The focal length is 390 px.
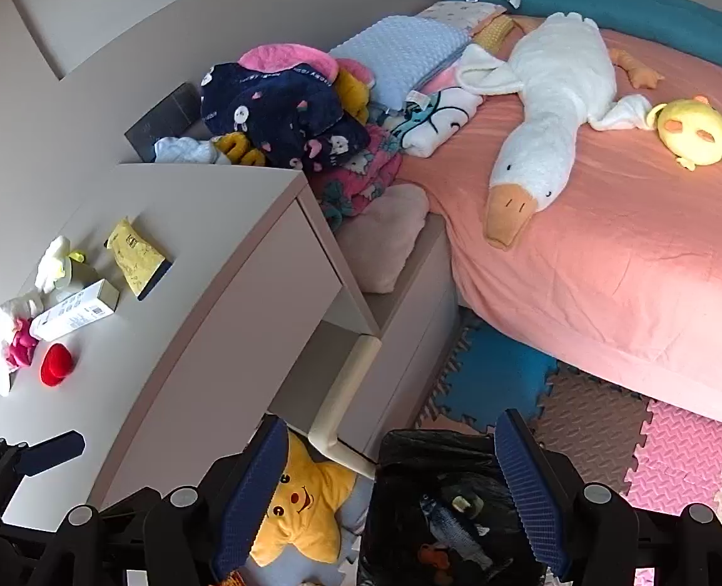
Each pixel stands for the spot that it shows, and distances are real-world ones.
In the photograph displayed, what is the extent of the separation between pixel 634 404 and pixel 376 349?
2.339 ft

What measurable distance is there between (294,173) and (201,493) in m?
0.336

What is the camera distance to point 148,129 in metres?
0.633

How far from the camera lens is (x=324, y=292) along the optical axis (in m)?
0.466

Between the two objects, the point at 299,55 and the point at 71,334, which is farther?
the point at 299,55

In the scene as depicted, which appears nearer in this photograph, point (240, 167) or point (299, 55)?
point (240, 167)

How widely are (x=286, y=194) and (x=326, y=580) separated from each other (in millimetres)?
895

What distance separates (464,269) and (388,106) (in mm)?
382

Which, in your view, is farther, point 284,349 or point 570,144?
point 570,144

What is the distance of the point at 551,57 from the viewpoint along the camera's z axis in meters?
0.674

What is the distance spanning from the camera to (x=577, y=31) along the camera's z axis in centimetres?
71.1

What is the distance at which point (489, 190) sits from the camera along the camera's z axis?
26.42 inches

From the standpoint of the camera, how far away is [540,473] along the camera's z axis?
77mm

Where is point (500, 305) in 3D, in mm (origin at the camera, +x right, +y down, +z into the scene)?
(309, 25, 812)

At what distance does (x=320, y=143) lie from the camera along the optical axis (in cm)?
59.5

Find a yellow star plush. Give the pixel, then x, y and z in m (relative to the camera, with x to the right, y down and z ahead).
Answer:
[298, 509], at (-0.156, 0.506, 0.796)

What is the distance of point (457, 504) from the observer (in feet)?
2.446

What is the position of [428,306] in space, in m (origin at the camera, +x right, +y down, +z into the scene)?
(0.138, 0.027, 0.781)
